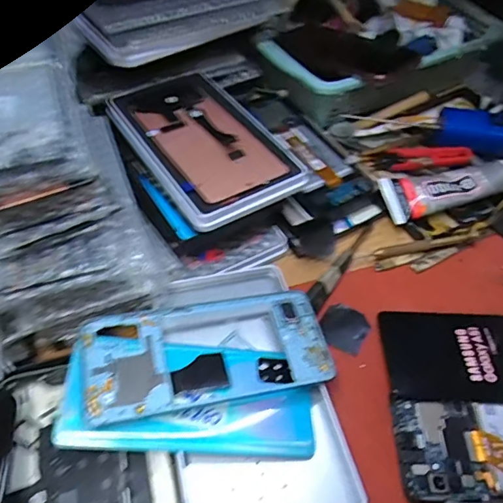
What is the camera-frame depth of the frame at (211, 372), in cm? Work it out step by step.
Edges: (84, 376), (321, 328)
Physical span across the line of sight ≈ 16.1 cm
Span in pixels = √((321 − 84)² + (376 − 328)²) = 242 px
Focal length ≈ 480 px
Distance from the camera = focal length × physical span / span in pixels = 480 × 16.1 / 242 = 31.9 cm
